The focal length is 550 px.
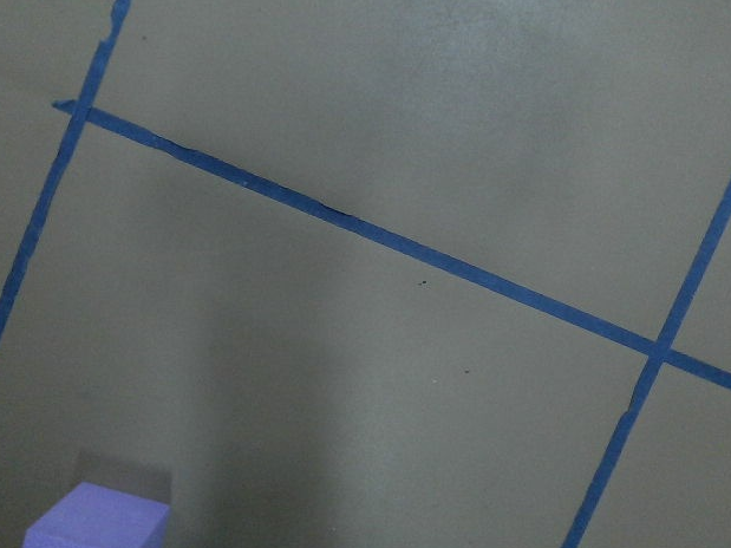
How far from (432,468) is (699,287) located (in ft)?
0.680

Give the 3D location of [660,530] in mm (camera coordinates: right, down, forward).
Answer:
(195, 170, 360)

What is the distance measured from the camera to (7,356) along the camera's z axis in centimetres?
35.4

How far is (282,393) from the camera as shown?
355 mm

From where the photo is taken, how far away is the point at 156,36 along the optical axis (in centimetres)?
34.0

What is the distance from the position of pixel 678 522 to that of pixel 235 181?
0.365 metres

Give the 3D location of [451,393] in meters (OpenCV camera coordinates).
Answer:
(0.056, 0.078, 0.354)

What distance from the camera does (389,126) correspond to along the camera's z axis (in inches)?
13.50

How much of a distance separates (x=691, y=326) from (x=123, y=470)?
0.380m

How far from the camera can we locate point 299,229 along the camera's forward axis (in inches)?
13.68

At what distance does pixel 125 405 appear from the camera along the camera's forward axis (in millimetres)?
356

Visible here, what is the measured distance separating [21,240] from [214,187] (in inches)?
5.05

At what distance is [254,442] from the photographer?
357mm

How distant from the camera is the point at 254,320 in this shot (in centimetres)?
35.2

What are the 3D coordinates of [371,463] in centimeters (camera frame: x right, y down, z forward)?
(0.4, 12.4, 35.8)

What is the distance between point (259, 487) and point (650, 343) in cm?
27.0

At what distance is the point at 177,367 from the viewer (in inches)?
13.93

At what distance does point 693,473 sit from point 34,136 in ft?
1.565
